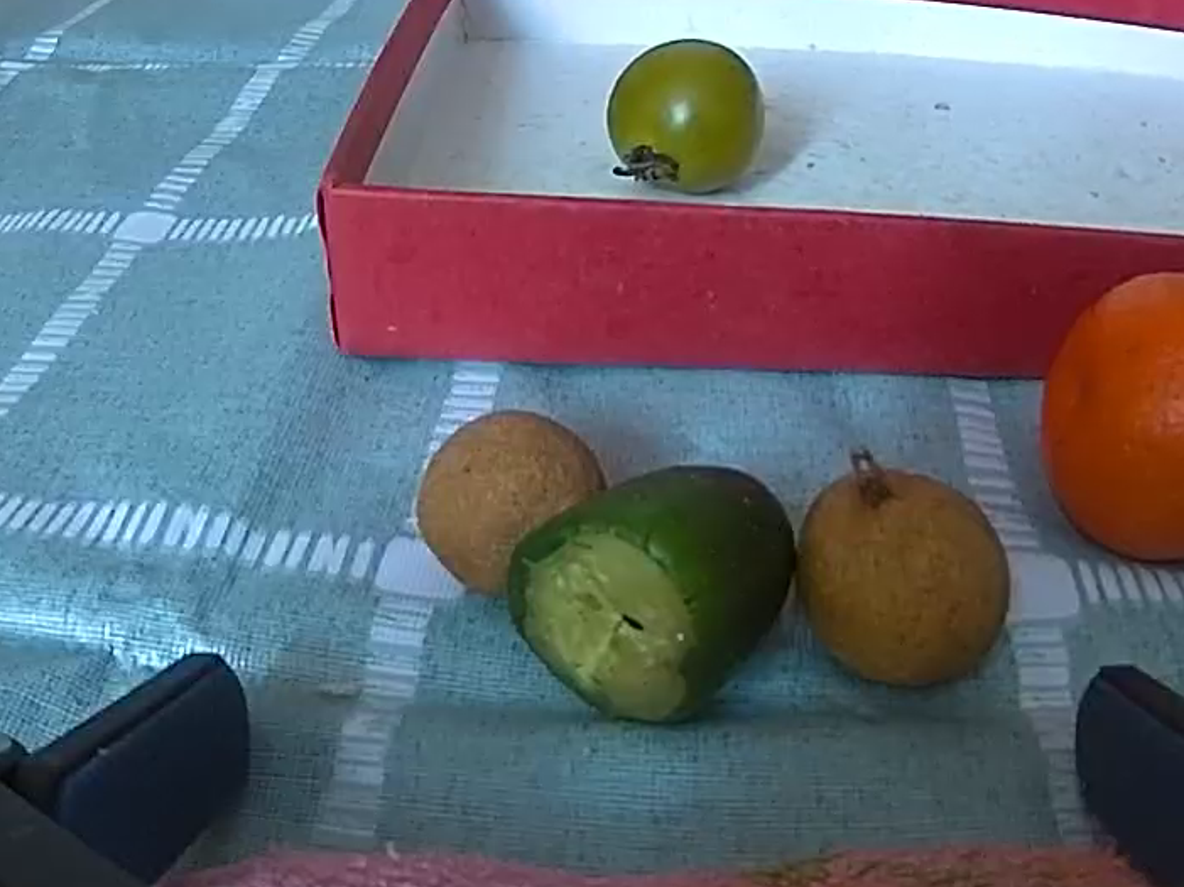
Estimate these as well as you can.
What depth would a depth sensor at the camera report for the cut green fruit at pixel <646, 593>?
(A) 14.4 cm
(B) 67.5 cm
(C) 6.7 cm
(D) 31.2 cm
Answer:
A
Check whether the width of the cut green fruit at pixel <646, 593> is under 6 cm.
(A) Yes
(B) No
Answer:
A
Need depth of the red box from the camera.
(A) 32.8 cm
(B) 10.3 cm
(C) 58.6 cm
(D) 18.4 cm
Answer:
A
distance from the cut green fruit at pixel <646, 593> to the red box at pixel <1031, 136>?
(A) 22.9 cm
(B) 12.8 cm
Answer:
A
